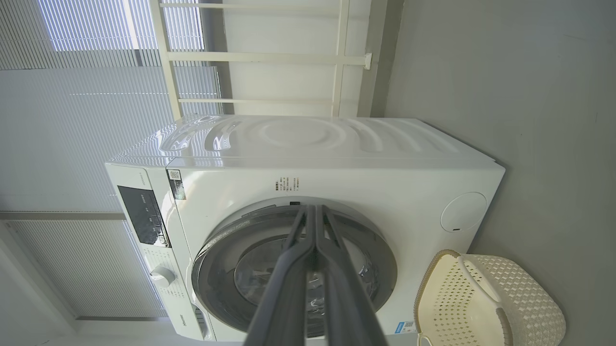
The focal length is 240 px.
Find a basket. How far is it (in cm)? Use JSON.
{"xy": [482, 314], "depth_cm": 54.2}
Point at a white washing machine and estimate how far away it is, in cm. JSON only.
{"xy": [217, 179], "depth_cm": 42.9}
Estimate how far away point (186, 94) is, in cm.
112.1
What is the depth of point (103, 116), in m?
1.205
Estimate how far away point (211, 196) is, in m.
0.445
